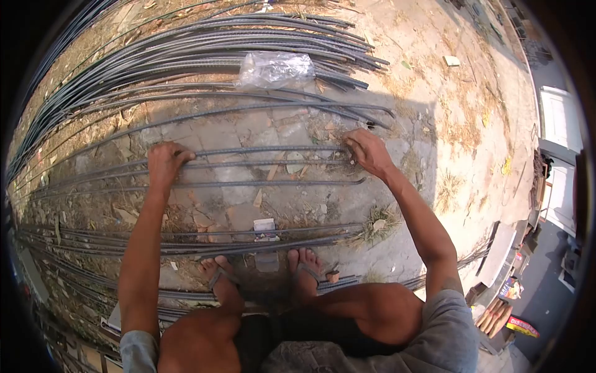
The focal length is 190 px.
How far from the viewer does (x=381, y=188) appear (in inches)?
23.10

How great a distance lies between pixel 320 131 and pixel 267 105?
15.9 cm

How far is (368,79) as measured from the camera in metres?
0.484

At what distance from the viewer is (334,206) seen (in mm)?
569

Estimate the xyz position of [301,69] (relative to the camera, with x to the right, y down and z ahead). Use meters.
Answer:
(0.013, -0.304, 0.380)

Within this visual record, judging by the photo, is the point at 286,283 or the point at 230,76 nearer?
the point at 230,76

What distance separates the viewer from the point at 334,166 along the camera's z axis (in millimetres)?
530

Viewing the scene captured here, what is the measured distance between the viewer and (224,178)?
1.567 ft

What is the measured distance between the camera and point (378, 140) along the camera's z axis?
16.76 inches

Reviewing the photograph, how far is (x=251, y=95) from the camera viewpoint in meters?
0.432

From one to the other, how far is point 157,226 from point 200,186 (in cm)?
19.2

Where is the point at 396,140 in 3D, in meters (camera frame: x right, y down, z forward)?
(0.323, -0.183, 0.536)

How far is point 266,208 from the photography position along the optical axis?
20.99 inches

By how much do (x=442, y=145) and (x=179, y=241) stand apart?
1.016 metres

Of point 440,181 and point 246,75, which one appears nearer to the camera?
point 246,75

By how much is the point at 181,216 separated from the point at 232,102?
13.93 inches

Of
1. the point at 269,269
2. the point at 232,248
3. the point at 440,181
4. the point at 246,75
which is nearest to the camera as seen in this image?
the point at 246,75

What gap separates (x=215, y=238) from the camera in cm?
50.9

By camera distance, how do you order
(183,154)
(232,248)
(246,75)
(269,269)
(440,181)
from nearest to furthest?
1. (246,75)
2. (183,154)
3. (232,248)
4. (269,269)
5. (440,181)

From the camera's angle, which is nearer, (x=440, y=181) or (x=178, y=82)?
(x=178, y=82)

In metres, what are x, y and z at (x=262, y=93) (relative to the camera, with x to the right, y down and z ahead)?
(-0.087, -0.268, 0.437)

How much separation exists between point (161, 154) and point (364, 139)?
0.478 metres

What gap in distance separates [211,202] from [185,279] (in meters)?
0.312
